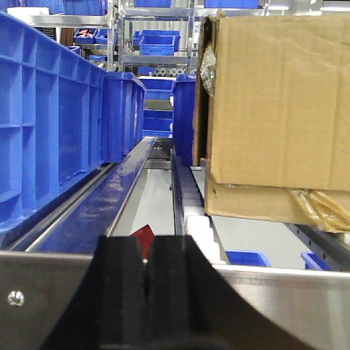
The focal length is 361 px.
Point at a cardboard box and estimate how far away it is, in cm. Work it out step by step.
Pixel: (291, 102)
Edges: (291, 16), (291, 223)
Span in the image = 223 - 16 = 207 px
True span: about 19.3 cm
Depth = focal length * true span / span in the image = 361 * 19.3 / 207 = 33.7 cm
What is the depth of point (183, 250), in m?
0.10
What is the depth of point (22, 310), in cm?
19.2
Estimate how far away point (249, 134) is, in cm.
34.5
